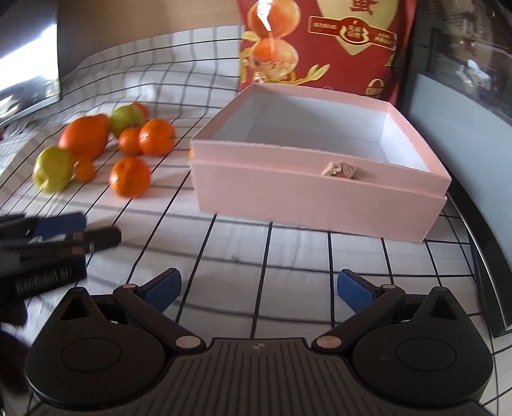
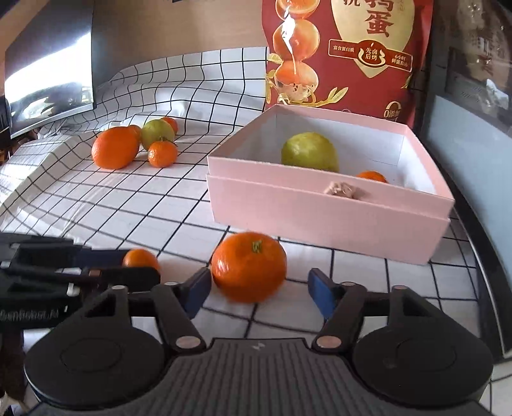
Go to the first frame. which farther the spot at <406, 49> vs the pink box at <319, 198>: the spot at <406, 49>
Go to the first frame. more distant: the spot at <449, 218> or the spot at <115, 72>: the spot at <115, 72>
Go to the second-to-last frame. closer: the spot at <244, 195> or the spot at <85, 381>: the spot at <85, 381>
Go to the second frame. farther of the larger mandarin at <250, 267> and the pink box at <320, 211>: the pink box
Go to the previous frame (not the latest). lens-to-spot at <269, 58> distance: 29.1cm
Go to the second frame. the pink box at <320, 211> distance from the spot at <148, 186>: 22.0cm
